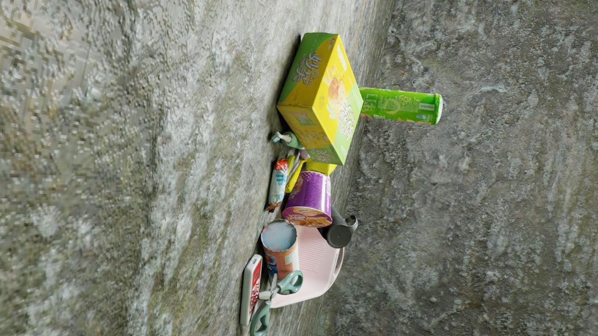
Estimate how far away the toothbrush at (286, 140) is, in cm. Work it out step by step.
Edges: (270, 138), (304, 148)
Physical span across the view ≈ 6.6 cm
Apparent span = √((304 - 270)² + (148 - 138)²) = 35 px
Focal length ≈ 430 px
Depth = focal length · physical span / apparent span = 430 · 6.6 / 35 = 81.1 cm
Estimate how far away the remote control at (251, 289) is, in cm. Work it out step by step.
Edges: (255, 254), (246, 326)
Physical span across the view ≈ 13.2 cm
Apparent span = √((255 - 246)² + (326 - 254)²) = 73 px
Depth = focal length · physical span / apparent span = 430 · 13.2 / 73 = 77.8 cm
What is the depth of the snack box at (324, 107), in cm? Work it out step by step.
Edges: (339, 37), (306, 150)
Physical span across the view ≈ 21.8 cm
Apparent span = √((339 - 306)² + (150 - 37)²) = 118 px
Depth = focal length · physical span / apparent span = 430 · 21.8 / 118 = 79.4 cm
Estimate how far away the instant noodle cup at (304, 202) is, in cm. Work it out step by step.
Edges: (307, 170), (306, 226)
Physical span across the view ≈ 12.5 cm
Apparent span = √((307 - 306)² + (226 - 170)²) = 56 px
Depth = focal length · physical span / apparent span = 430 · 12.5 / 56 = 96.0 cm
